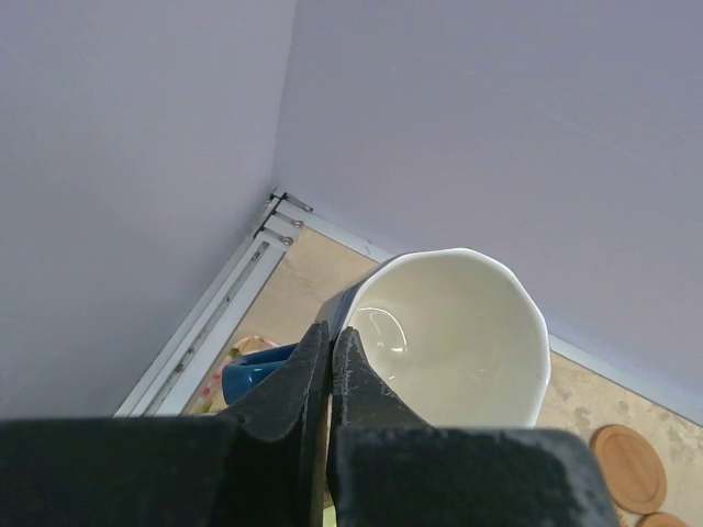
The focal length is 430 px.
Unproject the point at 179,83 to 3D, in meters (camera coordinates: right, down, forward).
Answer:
(-0.112, -0.115, 0.266)

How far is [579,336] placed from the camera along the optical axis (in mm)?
548

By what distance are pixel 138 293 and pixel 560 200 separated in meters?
0.389

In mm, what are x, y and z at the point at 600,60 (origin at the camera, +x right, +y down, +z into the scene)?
(175, -150, 307)

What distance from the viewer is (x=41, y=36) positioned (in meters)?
0.168

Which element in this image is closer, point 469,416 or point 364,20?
point 469,416

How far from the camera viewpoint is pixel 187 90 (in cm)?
27.7

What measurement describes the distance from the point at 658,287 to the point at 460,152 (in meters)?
0.252

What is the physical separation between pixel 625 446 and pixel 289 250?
443mm

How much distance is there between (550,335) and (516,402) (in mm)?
434

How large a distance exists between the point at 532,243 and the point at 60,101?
0.425 m

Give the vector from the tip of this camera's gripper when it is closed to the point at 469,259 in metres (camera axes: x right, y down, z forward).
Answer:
(0.050, -0.027, 0.013)

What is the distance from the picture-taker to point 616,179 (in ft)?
1.215

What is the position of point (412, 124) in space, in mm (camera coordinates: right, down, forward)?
(52, -136, 410)

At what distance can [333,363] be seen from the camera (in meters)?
0.109

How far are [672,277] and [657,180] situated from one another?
12.4 cm

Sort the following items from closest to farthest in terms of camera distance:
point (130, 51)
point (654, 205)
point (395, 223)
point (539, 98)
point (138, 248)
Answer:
point (130, 51) < point (138, 248) < point (539, 98) < point (654, 205) < point (395, 223)

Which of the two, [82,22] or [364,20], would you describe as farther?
[364,20]

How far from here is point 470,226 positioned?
1.572 ft

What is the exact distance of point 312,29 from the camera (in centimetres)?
37.5

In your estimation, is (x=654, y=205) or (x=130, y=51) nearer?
(x=130, y=51)

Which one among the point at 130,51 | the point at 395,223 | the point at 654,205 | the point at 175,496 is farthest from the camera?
the point at 395,223

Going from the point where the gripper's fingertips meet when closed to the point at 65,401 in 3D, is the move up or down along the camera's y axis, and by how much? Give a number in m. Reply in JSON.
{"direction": "down", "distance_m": 0.077}

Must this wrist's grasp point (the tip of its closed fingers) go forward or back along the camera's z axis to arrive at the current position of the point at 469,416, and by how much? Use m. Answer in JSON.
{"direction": "forward", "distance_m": 0.028}

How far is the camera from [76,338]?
0.293 m

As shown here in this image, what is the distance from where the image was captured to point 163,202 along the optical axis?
1.042 feet

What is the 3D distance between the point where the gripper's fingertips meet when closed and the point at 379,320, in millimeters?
49
